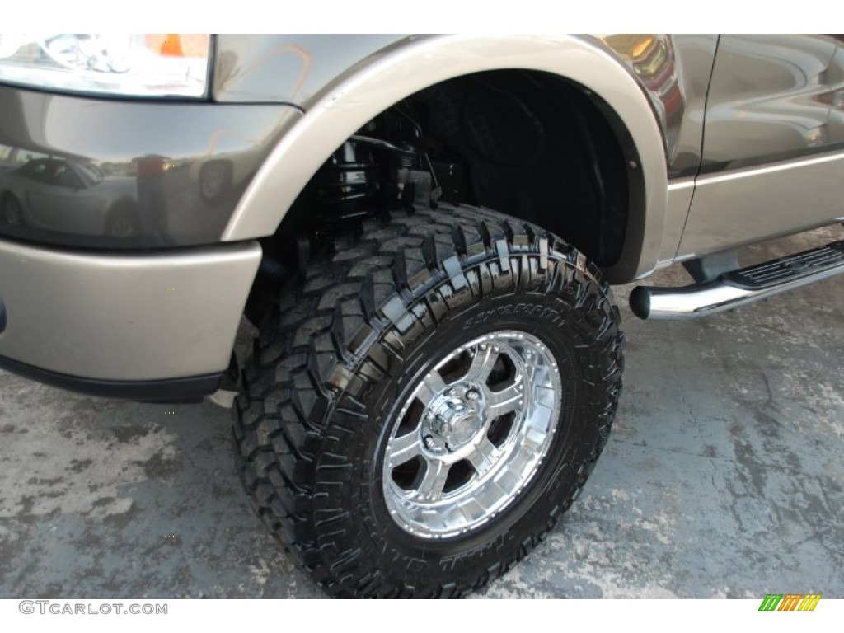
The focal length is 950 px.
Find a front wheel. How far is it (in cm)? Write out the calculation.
Location: (430, 400)
Edges: (295, 556), (565, 246)
Apparent span = √((565 - 295)² + (556 - 246)²) = 411 px
Physical span ≈ 84.4 cm
Depth = focal length × physical span / apparent span = 950 × 84.4 / 411 = 195.1 cm
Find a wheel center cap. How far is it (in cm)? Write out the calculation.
Location: (455, 424)
Edges: (434, 410), (473, 436)
Apparent span = √((473 - 434)² + (436 - 410)²) = 47 px
Physical span ≈ 10.4 cm
Depth = focal length × physical span / apparent span = 950 × 10.4 / 47 = 210.2 cm
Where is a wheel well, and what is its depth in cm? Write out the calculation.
Location: (487, 165)
Edges: (264, 239), (632, 141)
Apparent span = √((632 - 264)² + (239 - 141)²) = 381 px
Physical span ≈ 88.3 cm
Depth = focal length × physical span / apparent span = 950 × 88.3 / 381 = 220.2 cm
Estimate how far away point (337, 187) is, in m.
1.93
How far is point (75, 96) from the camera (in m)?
1.50
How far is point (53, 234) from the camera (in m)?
1.54
